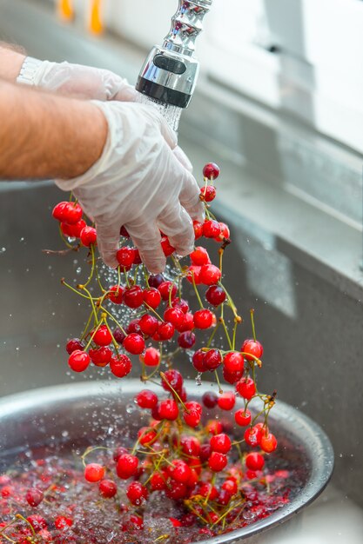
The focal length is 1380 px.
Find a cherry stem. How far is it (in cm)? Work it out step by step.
Position in the image: (93, 266)
Endpoints: (86, 286), (92, 243)
Size in the image = √((92 - 86)² + (286 - 243)²) = 43 px
Actual size ≈ 4.1 cm
Distance from the camera = focal length · actual size / size in the image = 1380 · 4.1 / 43 = 131.6 cm
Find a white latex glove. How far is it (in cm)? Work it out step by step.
Position in the image: (139, 187)
Endpoints: (124, 103), (155, 272)
Size in the image = √((155 - 124)² + (272 - 103)²) = 172 px
Actual size ≈ 15.7 cm
Distance from the camera = focal length · actual size / size in the image = 1380 · 15.7 / 172 = 126.0 cm
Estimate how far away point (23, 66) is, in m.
1.455
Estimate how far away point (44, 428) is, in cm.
141.3
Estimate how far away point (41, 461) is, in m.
1.407
